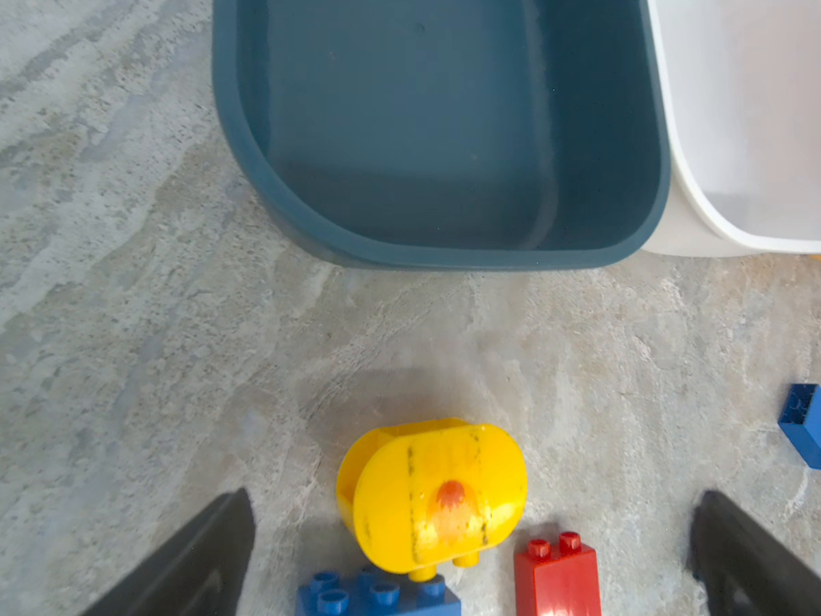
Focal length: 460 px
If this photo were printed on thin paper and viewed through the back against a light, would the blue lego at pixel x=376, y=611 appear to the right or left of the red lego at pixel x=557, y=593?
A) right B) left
A) right
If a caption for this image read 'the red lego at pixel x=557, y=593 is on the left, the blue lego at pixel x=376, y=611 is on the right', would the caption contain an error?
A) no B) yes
B) yes
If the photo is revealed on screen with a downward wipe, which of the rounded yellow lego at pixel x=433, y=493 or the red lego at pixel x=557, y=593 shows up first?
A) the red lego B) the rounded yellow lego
B) the rounded yellow lego
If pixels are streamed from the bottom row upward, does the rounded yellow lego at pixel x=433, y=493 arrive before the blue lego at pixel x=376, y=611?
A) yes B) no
B) no
